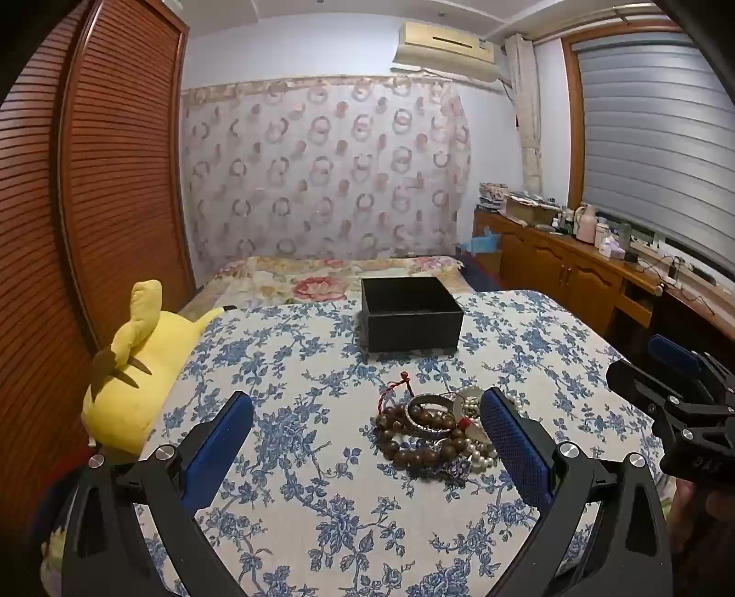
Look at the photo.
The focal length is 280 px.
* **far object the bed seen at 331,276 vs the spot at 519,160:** the spot at 519,160
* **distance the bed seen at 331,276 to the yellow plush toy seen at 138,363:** 1.03 m
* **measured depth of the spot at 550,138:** 1.56 m
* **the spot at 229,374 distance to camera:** 0.33 m
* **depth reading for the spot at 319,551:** 0.15 m
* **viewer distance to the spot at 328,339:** 0.40 m
